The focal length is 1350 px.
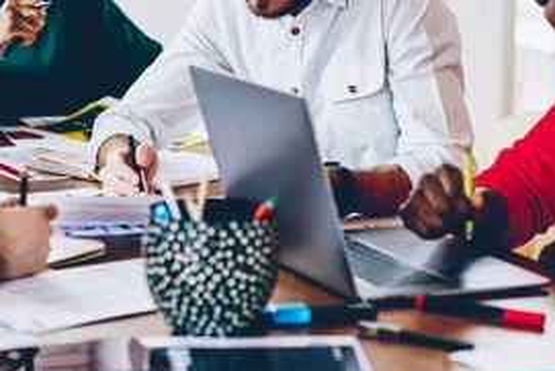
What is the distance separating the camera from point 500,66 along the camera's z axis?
14.8 feet

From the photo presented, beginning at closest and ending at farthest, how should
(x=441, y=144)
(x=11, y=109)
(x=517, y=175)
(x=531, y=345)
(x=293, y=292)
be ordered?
1. (x=531, y=345)
2. (x=293, y=292)
3. (x=517, y=175)
4. (x=441, y=144)
5. (x=11, y=109)

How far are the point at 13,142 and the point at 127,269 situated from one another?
1037mm

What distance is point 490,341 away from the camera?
1249 mm

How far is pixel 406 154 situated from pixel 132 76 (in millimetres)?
1041

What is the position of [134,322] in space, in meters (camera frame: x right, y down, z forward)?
(-0.14, 0.13, 1.29)

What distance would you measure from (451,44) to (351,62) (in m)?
0.17

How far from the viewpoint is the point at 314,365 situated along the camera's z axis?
3.71 feet

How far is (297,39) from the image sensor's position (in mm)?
2365

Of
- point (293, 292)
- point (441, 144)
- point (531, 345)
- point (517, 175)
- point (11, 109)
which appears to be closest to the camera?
point (531, 345)

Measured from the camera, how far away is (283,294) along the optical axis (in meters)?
1.40

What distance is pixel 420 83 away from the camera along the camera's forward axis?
2.22 metres

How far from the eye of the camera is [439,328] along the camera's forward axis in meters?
1.28

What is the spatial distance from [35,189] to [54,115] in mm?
824

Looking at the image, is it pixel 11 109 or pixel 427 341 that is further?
pixel 11 109

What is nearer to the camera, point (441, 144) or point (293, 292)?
point (293, 292)

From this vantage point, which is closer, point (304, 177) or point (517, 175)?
point (304, 177)

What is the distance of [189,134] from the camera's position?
257 cm

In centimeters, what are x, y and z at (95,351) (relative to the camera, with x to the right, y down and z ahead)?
(-16, 14, 117)

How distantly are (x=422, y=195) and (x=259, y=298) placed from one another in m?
0.44

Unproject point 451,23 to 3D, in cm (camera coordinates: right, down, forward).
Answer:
(29, -27, 229)

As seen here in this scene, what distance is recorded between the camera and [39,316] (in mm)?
1293

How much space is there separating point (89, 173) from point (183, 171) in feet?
0.51
